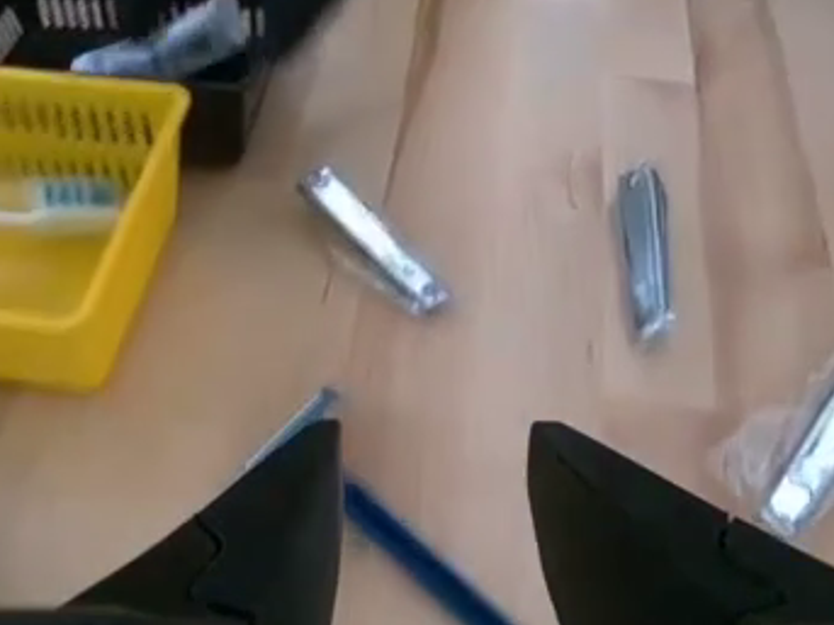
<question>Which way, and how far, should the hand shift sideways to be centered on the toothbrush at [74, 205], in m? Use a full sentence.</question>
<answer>Measured left/right from the fingertips, the toothbrush at [74, 205] sits 0.121 m to the left.</answer>
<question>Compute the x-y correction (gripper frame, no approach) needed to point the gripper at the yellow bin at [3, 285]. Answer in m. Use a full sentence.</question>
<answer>Move the gripper 0.149 m to the left and 0.031 m down.</answer>
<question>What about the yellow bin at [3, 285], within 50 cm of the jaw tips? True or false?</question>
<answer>True</answer>
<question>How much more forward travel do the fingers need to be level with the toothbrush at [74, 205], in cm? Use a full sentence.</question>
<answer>Projected onto the approach axis, the distance from the fingertips to the toothbrush at [74, 205] comes to 19.6 cm.</answer>
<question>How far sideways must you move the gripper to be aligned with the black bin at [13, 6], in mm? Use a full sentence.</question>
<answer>The left/right displacement of the black bin at [13, 6] relative to the tool tip is 188 mm to the left.</answer>
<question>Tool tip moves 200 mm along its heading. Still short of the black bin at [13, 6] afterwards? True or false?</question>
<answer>True</answer>
